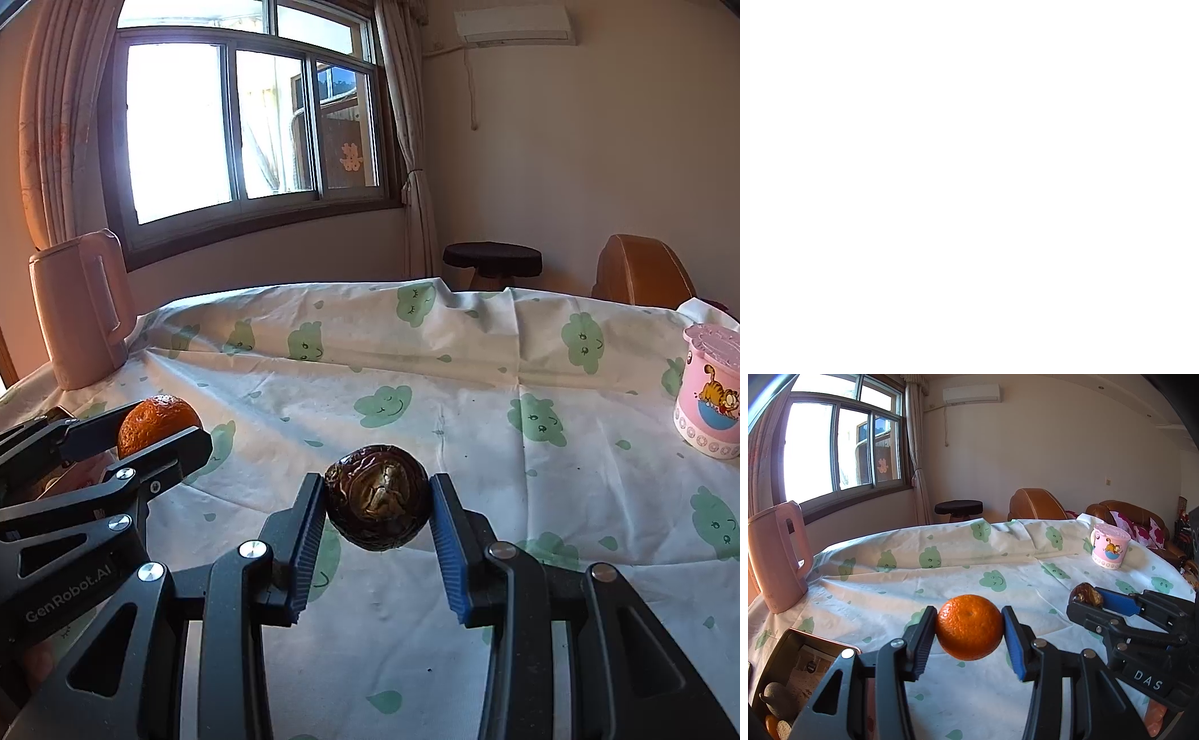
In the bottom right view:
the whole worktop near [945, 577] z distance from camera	303 mm
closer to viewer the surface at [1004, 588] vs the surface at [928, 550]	the surface at [1004, 588]
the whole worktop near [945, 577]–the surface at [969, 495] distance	2253 mm
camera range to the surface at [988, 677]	143 mm
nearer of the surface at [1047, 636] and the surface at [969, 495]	the surface at [1047, 636]
